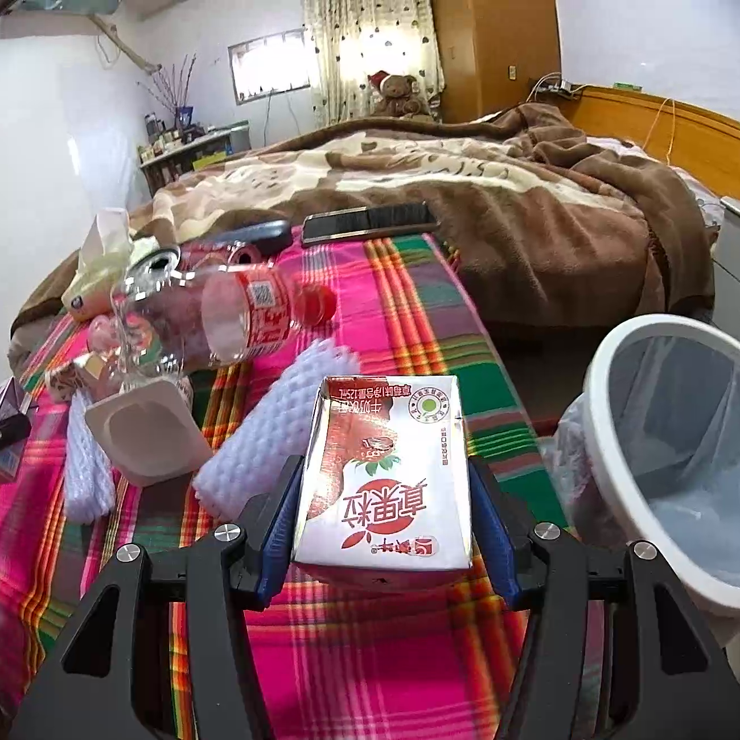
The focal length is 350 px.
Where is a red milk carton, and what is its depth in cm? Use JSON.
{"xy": [385, 473], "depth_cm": 9.8}
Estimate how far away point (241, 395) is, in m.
0.21
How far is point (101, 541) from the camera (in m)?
0.14
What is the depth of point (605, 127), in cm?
99.9
